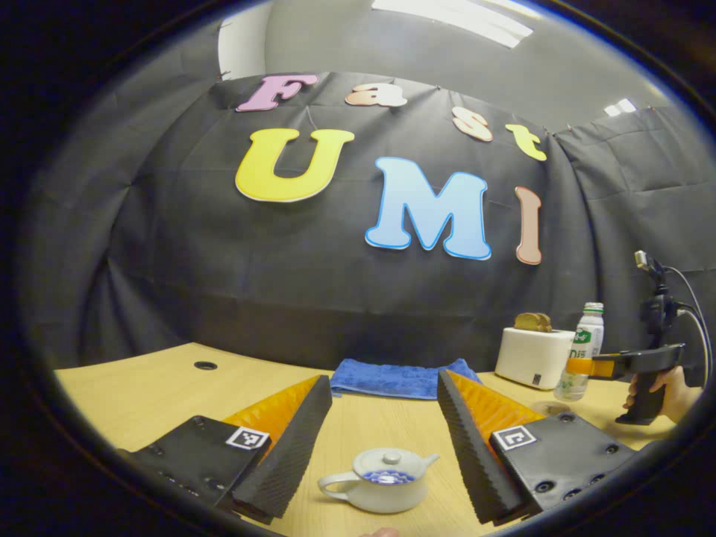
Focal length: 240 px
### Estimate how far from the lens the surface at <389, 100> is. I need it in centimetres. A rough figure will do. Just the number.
74

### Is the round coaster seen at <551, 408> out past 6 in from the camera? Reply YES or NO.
YES

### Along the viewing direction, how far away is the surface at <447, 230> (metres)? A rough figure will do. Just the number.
0.65

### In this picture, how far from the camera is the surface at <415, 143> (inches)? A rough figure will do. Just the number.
28

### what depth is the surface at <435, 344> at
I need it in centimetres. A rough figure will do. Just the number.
60

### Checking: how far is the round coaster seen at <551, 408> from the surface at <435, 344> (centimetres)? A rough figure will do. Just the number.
38

